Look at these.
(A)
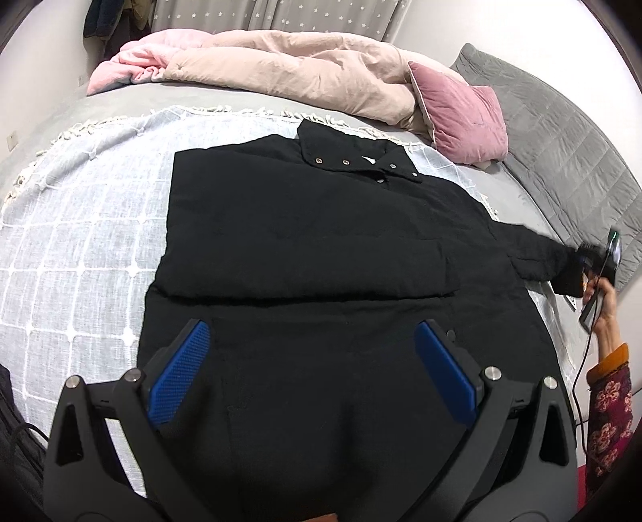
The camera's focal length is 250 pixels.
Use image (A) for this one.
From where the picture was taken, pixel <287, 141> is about thirty-four centimetres away.
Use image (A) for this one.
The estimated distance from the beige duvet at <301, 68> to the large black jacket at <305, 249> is fifty-nine centimetres.
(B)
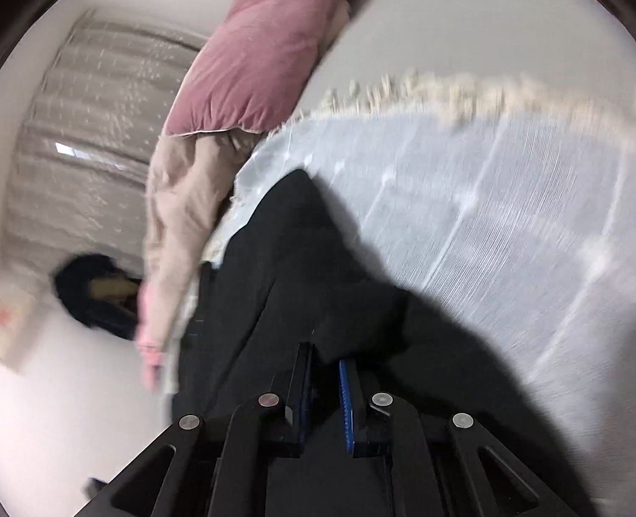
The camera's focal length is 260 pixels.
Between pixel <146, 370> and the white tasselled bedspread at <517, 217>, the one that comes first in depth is the white tasselled bedspread at <517, 217>.
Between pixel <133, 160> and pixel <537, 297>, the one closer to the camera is pixel <537, 297>.
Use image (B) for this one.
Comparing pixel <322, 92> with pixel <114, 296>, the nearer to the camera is pixel <322, 92>.
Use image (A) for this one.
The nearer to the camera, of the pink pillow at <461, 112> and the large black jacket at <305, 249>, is the large black jacket.
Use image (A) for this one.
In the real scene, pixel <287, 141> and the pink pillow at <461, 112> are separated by sixty-five centimetres, point to point.
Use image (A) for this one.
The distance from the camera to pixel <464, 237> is thirty-five centimetres.
